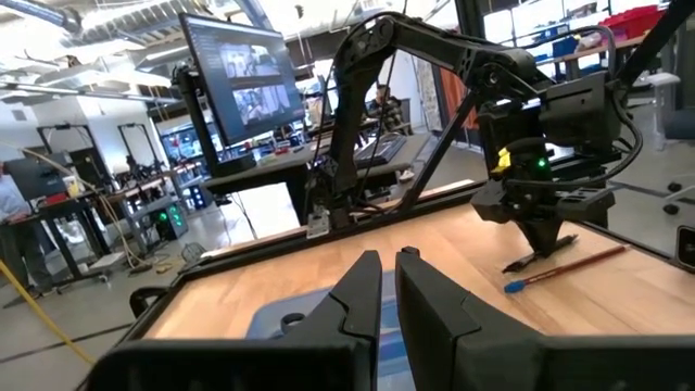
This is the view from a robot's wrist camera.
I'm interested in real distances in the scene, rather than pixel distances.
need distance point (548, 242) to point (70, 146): about 557 cm
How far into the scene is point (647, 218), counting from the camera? about 207 cm
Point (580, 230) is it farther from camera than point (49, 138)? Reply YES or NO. NO
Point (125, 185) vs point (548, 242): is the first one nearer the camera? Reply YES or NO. NO
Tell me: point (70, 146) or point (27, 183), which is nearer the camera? point (27, 183)
